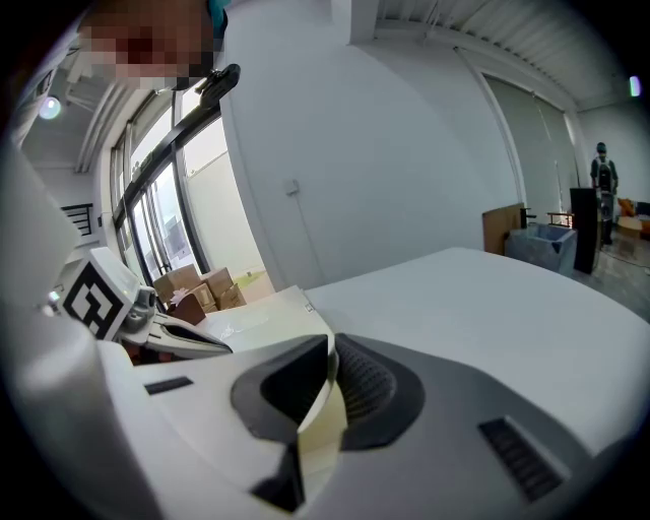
### Using depth, how far is the spot at (x=423, y=300) from the spot at (x=289, y=205)?
about 35.8 inches

### Let me know the depth of the spot at (x=423, y=300).
about 10.8 inches

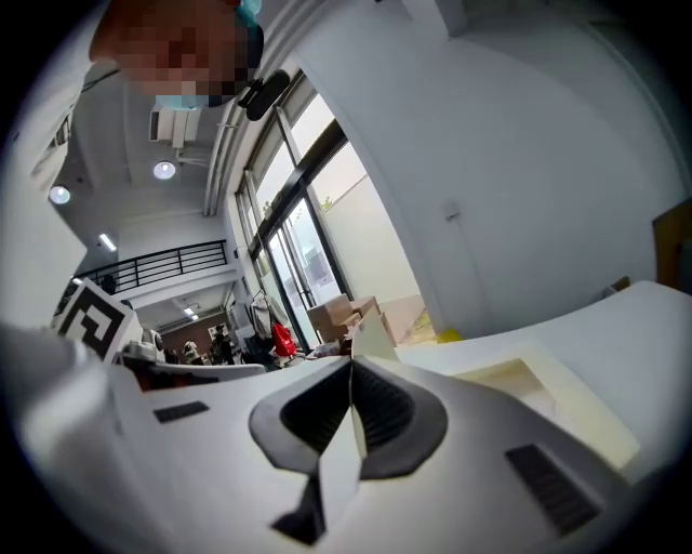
### Using depth, how far is the spot at (x=314, y=182) from the spot at (x=441, y=287)?
about 75.5 inches

### Let me know the depth of the spot at (x=245, y=141).
about 96.9 inches

